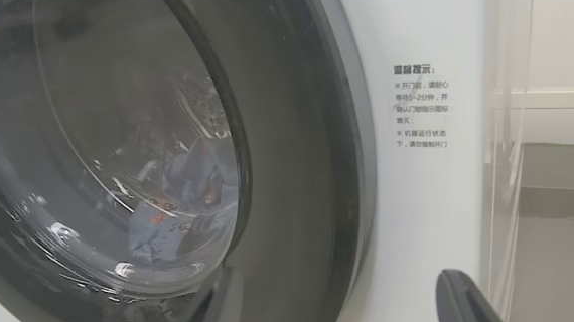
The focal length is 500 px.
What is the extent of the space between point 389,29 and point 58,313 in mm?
424

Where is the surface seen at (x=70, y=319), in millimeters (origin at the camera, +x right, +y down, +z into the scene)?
(-218, 160, 492)

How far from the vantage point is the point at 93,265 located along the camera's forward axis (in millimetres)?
506

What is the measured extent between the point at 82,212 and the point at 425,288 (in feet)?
1.227

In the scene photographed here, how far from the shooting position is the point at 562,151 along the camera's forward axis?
1216mm

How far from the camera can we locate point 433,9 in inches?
10.55

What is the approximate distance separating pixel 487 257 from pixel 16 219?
0.450 m

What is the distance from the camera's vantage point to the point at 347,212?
29.3cm

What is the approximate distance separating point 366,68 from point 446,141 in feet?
0.207

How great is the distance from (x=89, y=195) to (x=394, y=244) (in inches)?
13.98

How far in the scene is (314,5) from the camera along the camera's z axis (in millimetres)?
267

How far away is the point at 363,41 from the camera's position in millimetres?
292

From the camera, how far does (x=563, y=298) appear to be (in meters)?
0.817

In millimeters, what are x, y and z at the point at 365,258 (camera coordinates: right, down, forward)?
(52, 66, 326)

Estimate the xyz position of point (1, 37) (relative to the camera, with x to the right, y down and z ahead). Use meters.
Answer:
(-0.249, -0.105, 0.469)

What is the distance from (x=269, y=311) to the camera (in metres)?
0.361

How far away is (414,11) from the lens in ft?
0.895
